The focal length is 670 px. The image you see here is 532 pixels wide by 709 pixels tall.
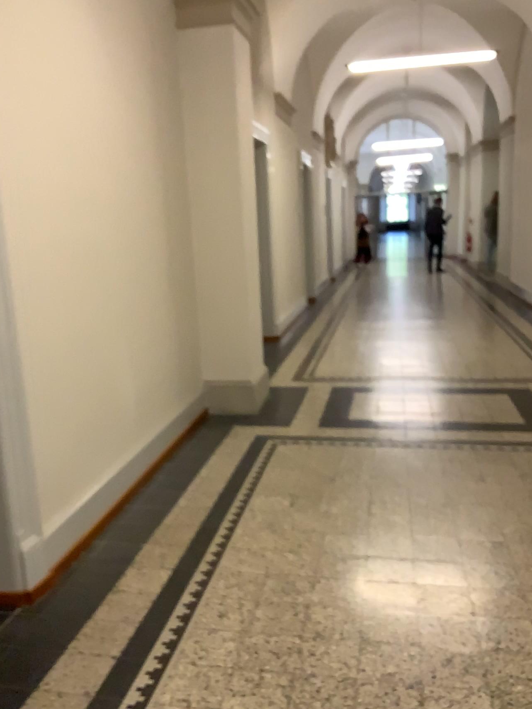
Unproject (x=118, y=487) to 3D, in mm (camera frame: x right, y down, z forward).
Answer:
(-775, 699, 3513)

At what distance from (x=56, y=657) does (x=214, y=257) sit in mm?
3230

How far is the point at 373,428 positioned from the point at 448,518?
144 cm

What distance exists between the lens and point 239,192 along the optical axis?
194 inches

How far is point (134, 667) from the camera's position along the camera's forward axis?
7.24ft

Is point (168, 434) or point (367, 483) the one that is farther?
point (168, 434)

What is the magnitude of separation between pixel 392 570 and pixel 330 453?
1.47 meters

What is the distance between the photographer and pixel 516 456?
13.1ft

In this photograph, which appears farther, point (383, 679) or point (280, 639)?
point (280, 639)

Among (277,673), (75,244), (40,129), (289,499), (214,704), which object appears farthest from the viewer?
(289,499)

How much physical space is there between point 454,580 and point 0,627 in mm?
1739

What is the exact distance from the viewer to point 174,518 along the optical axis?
10.9 feet

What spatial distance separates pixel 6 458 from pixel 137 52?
2.67 m

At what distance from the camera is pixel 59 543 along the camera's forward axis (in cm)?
291

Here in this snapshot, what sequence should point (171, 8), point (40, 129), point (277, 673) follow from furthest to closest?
point (171, 8), point (40, 129), point (277, 673)

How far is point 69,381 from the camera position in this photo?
3046mm

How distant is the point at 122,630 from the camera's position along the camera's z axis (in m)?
2.41

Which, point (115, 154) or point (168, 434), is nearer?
point (115, 154)

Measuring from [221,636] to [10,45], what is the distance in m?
2.37

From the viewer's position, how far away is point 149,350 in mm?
4104

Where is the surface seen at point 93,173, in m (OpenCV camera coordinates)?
(-0.87, -0.91, 3.37)

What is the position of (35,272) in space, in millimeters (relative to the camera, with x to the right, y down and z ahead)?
(-955, -338, 2760)

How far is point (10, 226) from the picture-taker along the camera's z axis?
258 cm
